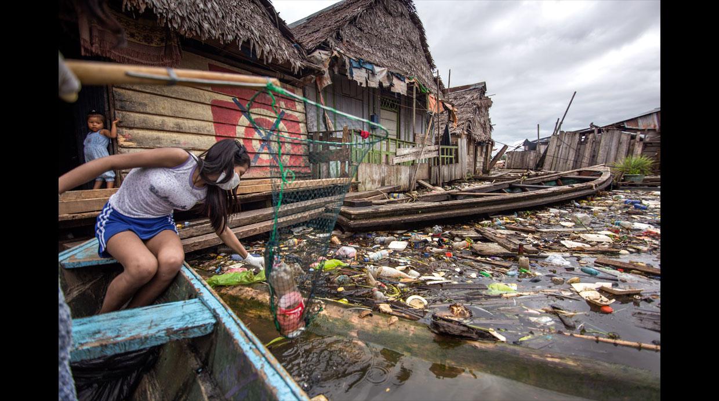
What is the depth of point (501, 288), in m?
2.787
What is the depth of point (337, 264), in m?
3.297
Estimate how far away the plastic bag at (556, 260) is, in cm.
353.7
